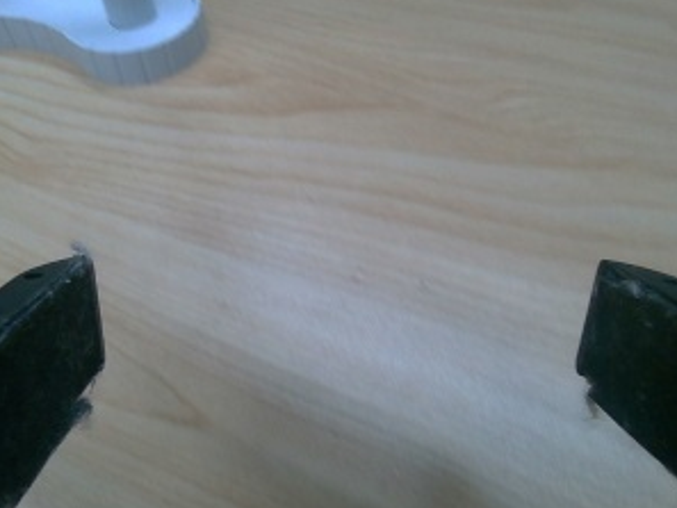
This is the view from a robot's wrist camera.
How much distance separates the camera from the spot at pixel [30, 251], in meters? Round it. Digits only.
0.15
Which one is deeper in the image, the spot at pixel [174, 506] or the spot at pixel [90, 89]?
spot at pixel [90, 89]
Let me know the depth of the spot at pixel [108, 472]. [meters] Round it. Digits only.
0.12
whats closer to the camera the spot at pixel [616, 137] or the spot at pixel [226, 370]
spot at pixel [226, 370]
How far is the spot at pixel [108, 472] to the spot at pixel [30, 251], in meters? Round it. Digits only.
0.08
What distance separates the spot at pixel [377, 249] from the camera, in meters? Round it. Digits only.
0.16
